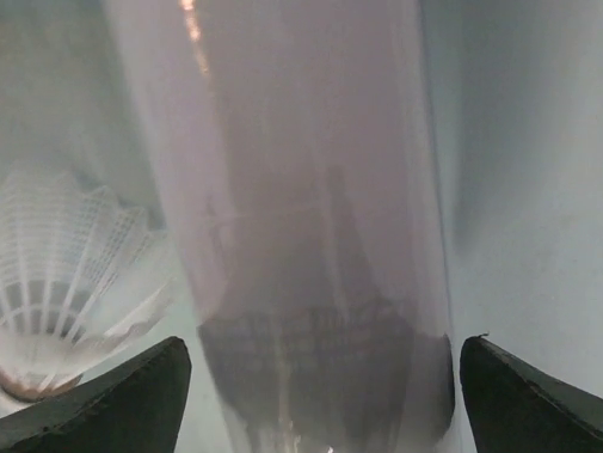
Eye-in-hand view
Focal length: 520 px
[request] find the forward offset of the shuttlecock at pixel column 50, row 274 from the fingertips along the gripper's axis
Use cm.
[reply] About 3.4 cm.
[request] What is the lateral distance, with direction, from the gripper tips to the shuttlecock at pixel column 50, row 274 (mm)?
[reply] Looks like 93 mm left.
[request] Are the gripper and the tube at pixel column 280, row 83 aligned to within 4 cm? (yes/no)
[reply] no
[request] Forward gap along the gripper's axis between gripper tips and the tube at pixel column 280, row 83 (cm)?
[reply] Looks like 1.1 cm.
